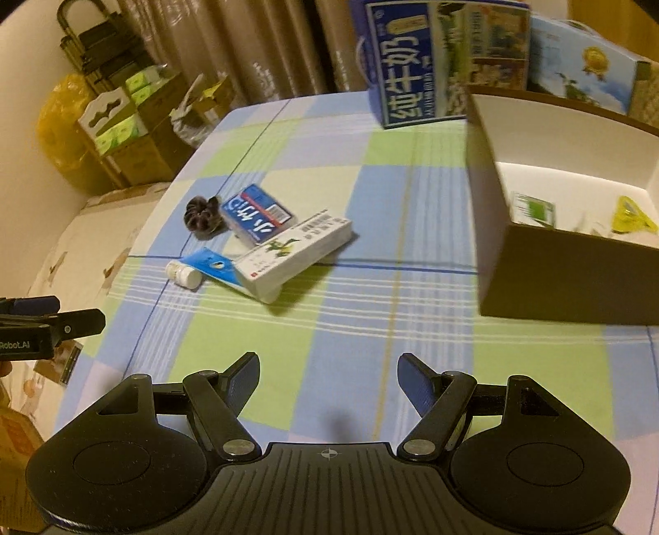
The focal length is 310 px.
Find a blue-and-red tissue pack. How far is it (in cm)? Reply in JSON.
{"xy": [258, 214], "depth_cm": 31.9}
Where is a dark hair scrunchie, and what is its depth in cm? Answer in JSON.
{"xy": [202, 217], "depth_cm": 37.4}
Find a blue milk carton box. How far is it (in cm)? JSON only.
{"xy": [437, 62], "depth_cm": 35.1}
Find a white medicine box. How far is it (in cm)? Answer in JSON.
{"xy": [297, 251], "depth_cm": 28.8}
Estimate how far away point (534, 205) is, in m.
0.271
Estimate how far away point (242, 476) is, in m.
0.048
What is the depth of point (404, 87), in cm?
38.9
